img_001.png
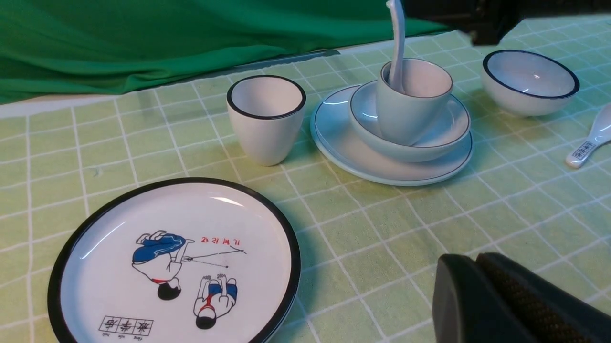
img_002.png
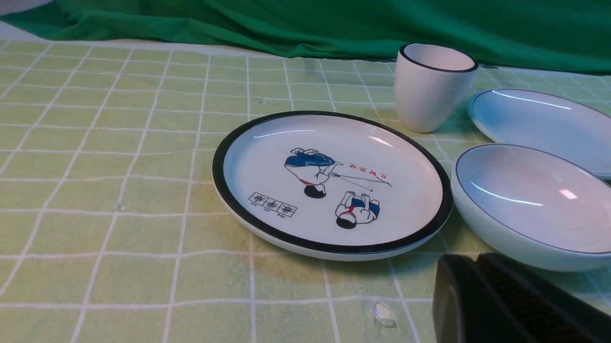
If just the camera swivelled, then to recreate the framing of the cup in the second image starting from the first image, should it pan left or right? left
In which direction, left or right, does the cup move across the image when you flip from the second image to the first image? left
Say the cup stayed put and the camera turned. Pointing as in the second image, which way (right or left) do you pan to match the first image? right
